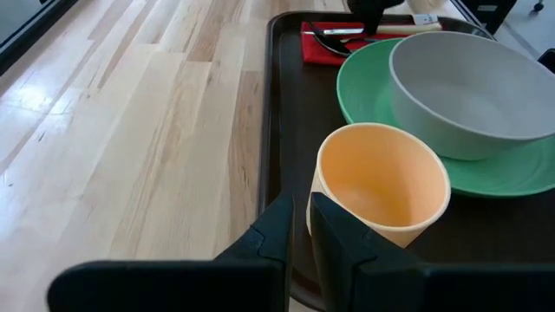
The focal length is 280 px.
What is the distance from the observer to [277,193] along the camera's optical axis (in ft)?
0.90

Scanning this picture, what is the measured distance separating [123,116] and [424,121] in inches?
13.11

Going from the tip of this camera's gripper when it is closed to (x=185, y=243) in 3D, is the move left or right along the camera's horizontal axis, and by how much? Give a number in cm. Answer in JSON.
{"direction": "left", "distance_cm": 9.2}

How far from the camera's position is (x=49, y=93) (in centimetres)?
35.7

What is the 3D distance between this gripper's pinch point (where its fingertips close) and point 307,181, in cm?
17.7

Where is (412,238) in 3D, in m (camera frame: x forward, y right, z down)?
(0.171, 0.082, 0.049)

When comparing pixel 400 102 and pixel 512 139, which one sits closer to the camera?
pixel 512 139

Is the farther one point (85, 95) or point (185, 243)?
point (85, 95)

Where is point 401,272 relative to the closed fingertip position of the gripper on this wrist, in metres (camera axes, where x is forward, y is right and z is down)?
(-0.065, 0.009, -0.001)

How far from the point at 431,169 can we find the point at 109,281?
0.671 ft

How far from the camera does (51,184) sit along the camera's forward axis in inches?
10.81

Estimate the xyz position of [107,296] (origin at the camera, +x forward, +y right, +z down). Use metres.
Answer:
(0.035, -0.022, 0.018)

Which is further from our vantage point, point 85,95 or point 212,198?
point 85,95

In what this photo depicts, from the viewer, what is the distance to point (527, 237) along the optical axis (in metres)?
0.26

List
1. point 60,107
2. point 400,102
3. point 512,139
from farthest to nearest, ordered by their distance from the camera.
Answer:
point 60,107, point 400,102, point 512,139

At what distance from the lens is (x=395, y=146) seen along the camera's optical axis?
21.4 centimetres

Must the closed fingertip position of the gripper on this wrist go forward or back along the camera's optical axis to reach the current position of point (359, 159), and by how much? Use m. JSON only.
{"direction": "forward", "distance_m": 0.124}

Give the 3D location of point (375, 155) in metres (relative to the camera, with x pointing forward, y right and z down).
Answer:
(0.228, 0.078, -0.002)

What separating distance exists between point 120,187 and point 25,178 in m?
0.10

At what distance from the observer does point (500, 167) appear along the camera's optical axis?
0.29m

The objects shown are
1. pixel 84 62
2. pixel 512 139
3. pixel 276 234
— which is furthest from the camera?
pixel 84 62

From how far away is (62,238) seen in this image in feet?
0.80

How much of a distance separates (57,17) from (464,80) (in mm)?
637

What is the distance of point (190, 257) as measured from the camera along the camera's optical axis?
0.774ft

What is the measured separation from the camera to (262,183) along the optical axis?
26.8cm

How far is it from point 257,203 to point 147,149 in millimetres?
141

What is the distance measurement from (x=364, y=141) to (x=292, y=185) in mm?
92
